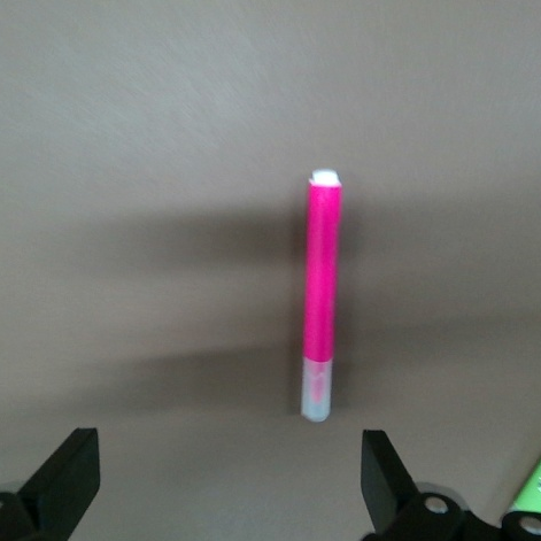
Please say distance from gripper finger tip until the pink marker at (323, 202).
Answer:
0.114 m
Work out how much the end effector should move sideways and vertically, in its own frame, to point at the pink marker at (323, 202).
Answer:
0.041 m right and 0.090 m up
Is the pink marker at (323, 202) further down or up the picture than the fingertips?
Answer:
up
